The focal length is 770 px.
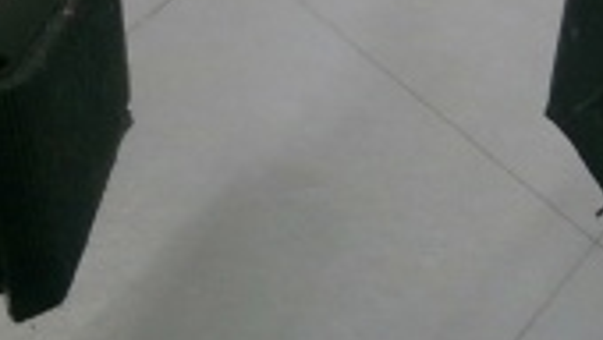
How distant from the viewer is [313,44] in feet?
0.503

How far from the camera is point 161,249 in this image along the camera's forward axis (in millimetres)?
139

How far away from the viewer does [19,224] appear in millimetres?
85

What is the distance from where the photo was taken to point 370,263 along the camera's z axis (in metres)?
0.137

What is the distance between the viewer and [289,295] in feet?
0.445

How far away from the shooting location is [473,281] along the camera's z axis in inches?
5.36

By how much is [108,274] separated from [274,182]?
1.32 inches

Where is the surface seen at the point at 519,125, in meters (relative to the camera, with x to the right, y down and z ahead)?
(0.041, -0.009, 0.146)

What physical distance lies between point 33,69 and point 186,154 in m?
0.066

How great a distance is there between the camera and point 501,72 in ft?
0.493

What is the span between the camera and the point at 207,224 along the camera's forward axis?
0.460 feet

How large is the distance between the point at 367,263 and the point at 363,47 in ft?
0.142

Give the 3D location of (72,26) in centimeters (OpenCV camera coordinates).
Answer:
(-2.8, -1.7, 9.1)

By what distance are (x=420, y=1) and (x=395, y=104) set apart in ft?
0.080

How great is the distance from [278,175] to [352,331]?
31 mm

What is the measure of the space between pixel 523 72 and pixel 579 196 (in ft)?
0.086

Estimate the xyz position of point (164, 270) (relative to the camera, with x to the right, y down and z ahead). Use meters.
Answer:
(-0.024, 0.017, 0.137)

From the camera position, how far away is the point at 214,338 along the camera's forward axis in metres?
0.133
